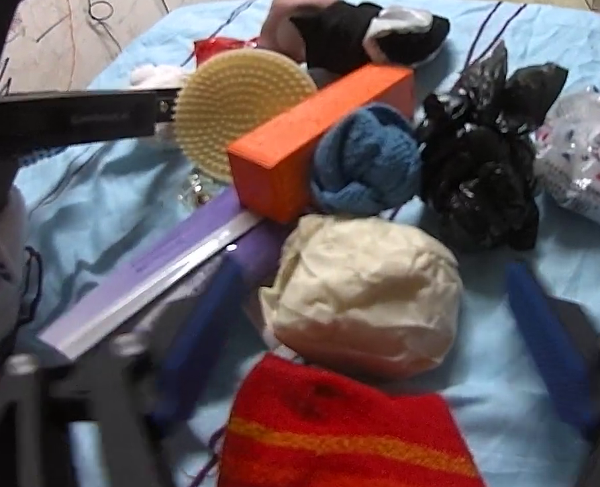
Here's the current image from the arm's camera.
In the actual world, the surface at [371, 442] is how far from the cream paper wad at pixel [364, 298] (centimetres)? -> ~4.0 centimetres
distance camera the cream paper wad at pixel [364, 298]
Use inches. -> ~4.1 inches
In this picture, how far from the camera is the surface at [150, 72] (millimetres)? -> ~230 millimetres
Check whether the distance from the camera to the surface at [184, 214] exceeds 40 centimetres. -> No
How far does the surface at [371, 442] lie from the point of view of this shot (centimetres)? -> ~9.8 centimetres
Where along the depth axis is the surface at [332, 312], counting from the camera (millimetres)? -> ~106 millimetres
